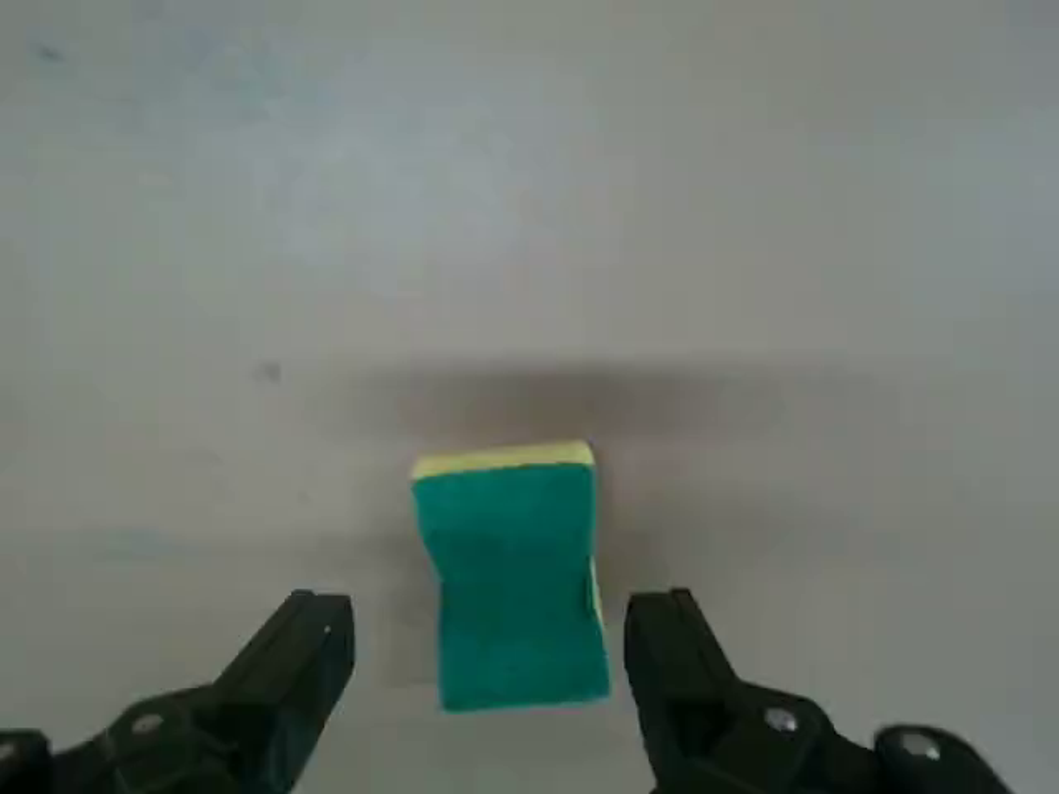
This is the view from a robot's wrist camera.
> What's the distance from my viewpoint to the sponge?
The depth is 23.6 cm.
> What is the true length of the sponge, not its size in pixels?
I make the sponge about 10.0 cm.
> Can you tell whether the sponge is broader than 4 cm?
yep
